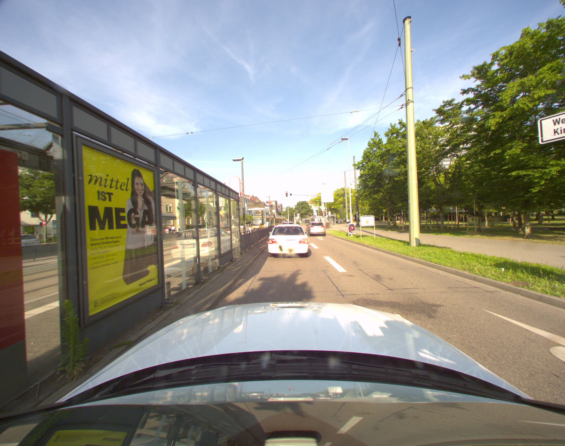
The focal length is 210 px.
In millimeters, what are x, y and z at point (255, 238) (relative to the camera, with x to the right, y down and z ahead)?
(-1916, 1034, 13248)

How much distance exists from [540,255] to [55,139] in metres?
11.6

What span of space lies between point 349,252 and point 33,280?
33.1 feet

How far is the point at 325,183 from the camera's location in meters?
41.8

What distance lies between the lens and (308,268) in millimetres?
7041

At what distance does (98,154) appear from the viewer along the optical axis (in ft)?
7.66

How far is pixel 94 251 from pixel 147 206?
1.05m

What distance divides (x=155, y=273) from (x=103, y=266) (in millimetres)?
941

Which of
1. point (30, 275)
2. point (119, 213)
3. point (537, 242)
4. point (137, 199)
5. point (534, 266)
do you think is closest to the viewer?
point (30, 275)

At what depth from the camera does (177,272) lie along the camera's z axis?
13.6ft

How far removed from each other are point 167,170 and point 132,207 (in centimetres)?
113

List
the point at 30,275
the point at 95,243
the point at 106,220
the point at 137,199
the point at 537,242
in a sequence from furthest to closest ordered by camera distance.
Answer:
the point at 537,242
the point at 137,199
the point at 106,220
the point at 95,243
the point at 30,275

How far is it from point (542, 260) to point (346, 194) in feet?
165

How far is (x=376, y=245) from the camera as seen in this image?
40.0 ft

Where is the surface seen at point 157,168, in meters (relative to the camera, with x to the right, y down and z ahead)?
(-2.02, -0.82, 3.31)

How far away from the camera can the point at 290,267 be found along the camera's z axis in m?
7.66

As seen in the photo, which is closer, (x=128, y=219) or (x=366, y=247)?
(x=128, y=219)

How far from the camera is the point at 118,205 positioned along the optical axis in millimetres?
2555

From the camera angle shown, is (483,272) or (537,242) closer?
(483,272)

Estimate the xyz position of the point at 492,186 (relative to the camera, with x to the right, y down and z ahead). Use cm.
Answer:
(1201, -204, 1232)

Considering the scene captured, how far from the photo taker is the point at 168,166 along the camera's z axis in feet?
12.2

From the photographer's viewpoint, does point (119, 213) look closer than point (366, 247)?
Yes

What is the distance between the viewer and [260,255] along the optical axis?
32.7ft
